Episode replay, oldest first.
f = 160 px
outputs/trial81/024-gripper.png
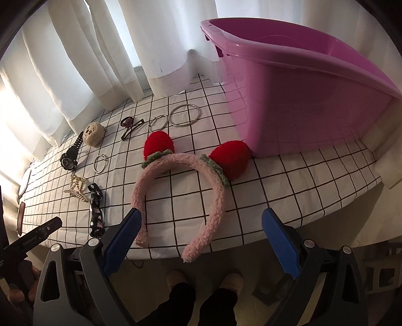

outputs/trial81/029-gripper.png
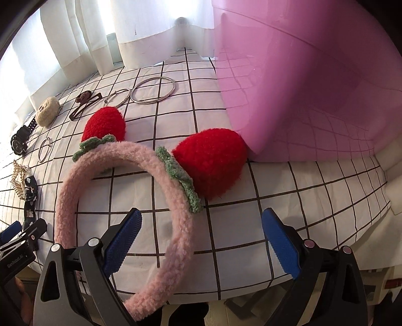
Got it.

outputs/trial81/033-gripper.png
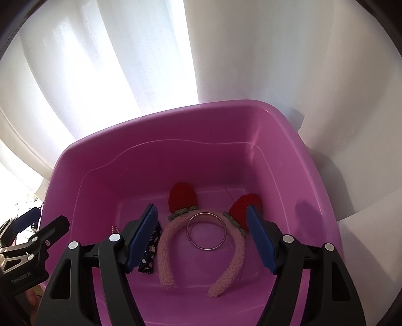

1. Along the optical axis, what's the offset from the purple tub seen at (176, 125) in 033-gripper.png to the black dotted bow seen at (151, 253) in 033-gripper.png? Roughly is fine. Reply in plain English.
The gap is 0.06 meters.
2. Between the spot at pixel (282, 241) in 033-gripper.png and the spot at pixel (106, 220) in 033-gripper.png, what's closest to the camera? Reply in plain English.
Looks like the spot at pixel (282, 241) in 033-gripper.png.
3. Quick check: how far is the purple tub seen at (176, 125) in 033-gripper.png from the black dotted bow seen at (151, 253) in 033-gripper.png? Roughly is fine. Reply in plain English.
About 0.24 meters apart.
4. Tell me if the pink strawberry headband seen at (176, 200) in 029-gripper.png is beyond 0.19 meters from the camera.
Nope
